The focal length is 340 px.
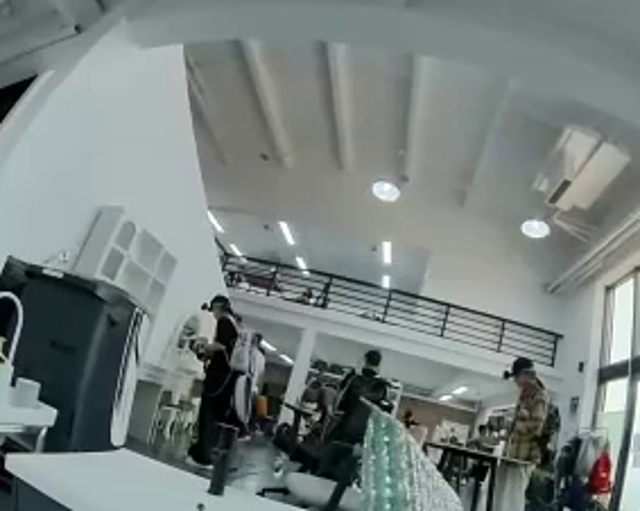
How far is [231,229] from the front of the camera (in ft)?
25.336

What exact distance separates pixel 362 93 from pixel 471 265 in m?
3.658

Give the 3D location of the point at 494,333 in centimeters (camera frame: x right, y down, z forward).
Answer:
(333.0, 136.3, 588.1)

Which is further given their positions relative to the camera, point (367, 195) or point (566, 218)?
point (367, 195)

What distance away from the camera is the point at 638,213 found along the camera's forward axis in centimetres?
384.2

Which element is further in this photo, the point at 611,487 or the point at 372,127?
the point at 372,127

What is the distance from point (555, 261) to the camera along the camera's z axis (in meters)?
6.067

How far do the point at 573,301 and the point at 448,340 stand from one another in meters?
2.860

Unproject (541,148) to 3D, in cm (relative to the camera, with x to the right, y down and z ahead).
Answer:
(338.2, -195.2, 493.8)

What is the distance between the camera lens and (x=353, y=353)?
628.6cm

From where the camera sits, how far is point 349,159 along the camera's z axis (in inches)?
272.73

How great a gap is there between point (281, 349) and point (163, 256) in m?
3.525

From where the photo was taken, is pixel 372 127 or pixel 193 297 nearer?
pixel 193 297

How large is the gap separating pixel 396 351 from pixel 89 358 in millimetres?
5309

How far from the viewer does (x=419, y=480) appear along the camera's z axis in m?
0.090

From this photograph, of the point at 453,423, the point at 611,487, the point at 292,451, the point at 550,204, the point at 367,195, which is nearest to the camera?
the point at 292,451

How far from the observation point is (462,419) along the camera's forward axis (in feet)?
18.411

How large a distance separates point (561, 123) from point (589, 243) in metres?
2.344

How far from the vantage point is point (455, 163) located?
6110 mm

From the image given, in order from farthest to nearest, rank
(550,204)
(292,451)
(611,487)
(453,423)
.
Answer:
1. (453,423)
2. (550,204)
3. (611,487)
4. (292,451)

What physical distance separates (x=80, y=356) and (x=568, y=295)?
25.102 ft

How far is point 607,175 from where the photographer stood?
13.811 feet

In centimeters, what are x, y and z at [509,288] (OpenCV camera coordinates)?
(370.2, 47.1, 610.1)
